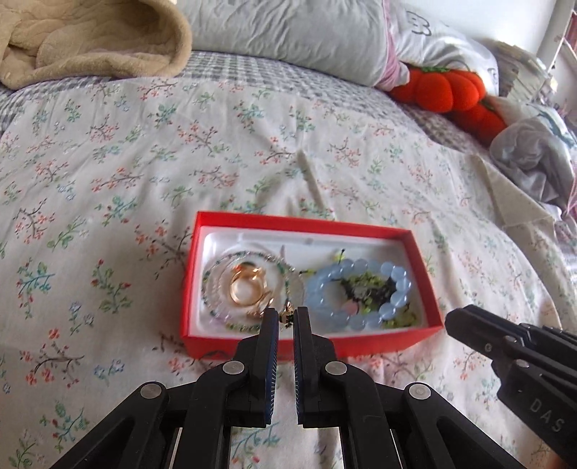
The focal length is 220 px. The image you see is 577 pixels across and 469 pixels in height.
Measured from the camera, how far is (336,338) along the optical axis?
14.6 cm

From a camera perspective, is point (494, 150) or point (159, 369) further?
point (494, 150)

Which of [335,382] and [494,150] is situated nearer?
[335,382]

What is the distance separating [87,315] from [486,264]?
1.561 ft

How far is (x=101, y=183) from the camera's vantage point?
234 mm

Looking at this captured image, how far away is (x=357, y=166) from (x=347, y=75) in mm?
391

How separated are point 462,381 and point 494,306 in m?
0.134

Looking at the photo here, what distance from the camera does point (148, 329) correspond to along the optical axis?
0.550 ft

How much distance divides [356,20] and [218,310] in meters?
0.708

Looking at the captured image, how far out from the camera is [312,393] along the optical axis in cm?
6.8

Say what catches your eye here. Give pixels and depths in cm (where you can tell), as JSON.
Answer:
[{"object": "blue bead bracelet", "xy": [361, 292]}, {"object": "floral bedspread", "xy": [108, 173], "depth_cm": 25.0}, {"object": "red box", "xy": [424, 280], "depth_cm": 19.3}, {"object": "small gold earring", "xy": [287, 315]}]

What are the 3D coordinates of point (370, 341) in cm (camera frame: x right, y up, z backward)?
(5.4, -6.5, -16.2)

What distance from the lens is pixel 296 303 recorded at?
0.177 m

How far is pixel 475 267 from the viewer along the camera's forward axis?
11.99 inches

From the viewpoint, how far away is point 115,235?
0.203 meters

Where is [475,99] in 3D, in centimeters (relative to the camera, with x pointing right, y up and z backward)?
(58.3, 45.2, -59.0)

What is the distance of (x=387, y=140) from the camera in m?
0.423

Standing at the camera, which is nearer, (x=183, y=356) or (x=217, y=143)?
(x=183, y=356)
